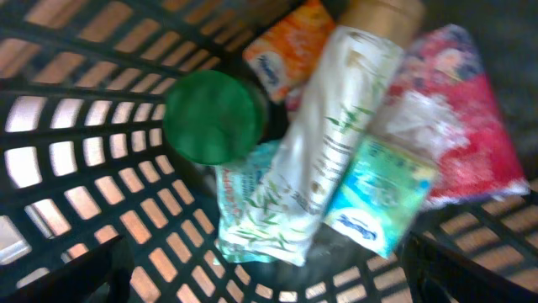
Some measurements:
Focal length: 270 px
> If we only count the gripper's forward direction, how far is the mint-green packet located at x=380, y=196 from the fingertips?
78 millimeters forward.
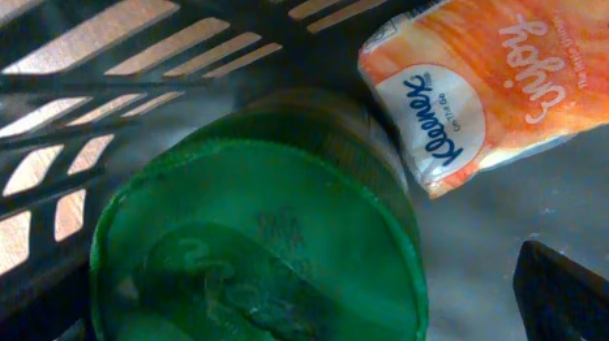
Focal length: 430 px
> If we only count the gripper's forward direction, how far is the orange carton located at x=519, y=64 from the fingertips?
40 millimeters forward.
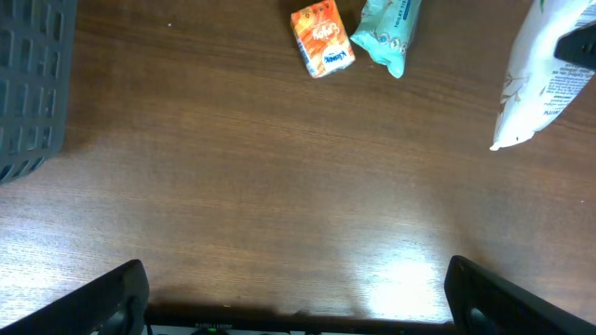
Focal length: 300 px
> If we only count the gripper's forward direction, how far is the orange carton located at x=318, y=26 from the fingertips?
306 millimeters forward.
